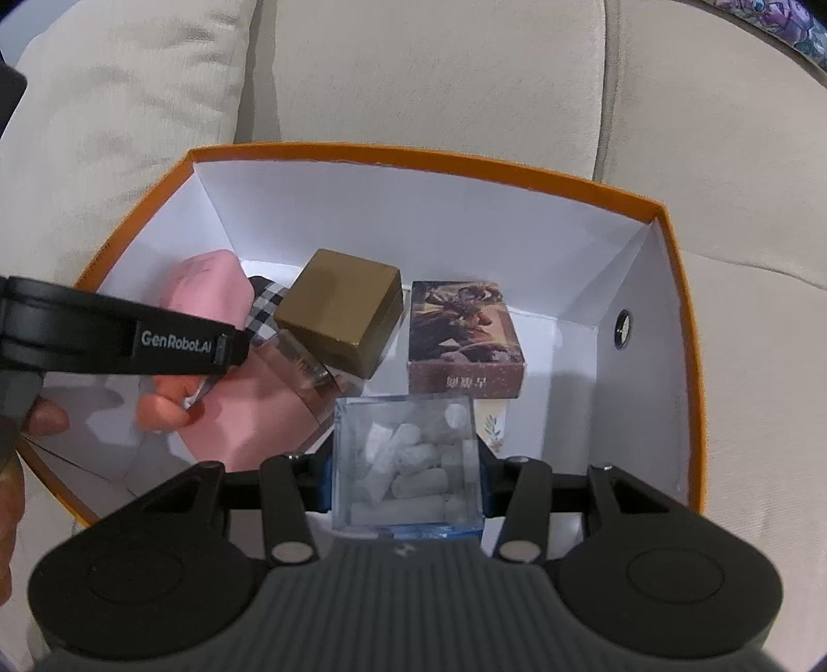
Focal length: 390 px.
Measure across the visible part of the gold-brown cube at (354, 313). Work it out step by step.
Actual size ≈ 6.7 cm
Edge pixels: (292, 285), (394, 331)
Size in pixels = √((394 − 292)² + (331 − 285)²) = 112 px
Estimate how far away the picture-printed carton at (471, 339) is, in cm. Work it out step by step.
Actual size ≈ 5.4 cm
Edge pixels: (409, 338), (519, 341)
Size in pixels = √((519 − 409)² + (341 − 338)²) = 110 px
Distance = focal length × actual size / size in pixels = 390 × 5.4 / 110 = 19.1 cm
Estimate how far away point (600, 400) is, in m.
0.207
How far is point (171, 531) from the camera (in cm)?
5.6
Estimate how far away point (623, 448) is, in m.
0.158
